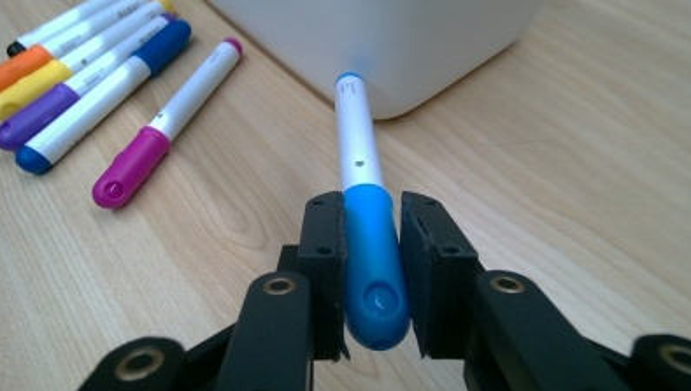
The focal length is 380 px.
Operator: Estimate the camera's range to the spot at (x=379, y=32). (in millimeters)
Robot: 174 mm from the camera.
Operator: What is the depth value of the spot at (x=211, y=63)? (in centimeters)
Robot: That's 23.3 cm.
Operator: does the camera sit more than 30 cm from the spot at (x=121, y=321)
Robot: no
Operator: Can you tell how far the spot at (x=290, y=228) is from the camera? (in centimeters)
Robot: About 18.9 cm.
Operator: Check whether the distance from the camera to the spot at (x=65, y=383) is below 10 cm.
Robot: no
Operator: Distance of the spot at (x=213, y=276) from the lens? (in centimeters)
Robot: Somewhere near 17.4 cm.
